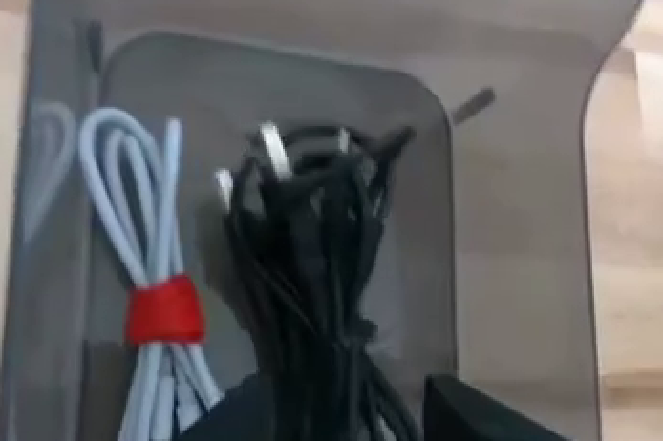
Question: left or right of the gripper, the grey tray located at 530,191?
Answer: right

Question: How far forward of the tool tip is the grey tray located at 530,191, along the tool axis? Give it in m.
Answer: 0.136m

